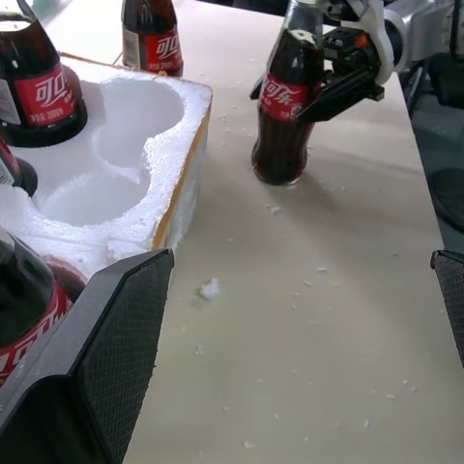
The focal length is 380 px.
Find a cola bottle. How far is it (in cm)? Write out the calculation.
Location: (291, 84)
Opposite edges: (262, 86), (314, 96)
Size in the image = √((314 - 262)² + (96 - 86)²) = 53 px
Physical size ≈ 4.4 cm
Distance = focal length · physical size / size in the image = 380 · 4.4 / 53 = 31.5 cm
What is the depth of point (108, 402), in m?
0.065
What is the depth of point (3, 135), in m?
0.245
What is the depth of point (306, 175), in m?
0.387
